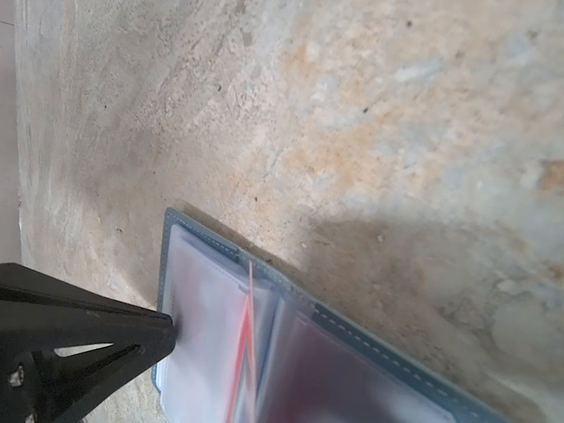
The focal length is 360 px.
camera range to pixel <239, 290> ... 13 centimetres
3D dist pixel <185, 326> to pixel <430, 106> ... 12 centimetres
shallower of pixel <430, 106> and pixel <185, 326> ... pixel <430, 106>
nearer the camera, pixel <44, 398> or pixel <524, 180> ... pixel <524, 180>
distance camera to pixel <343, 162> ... 12 centimetres
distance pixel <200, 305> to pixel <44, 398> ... 8 centimetres
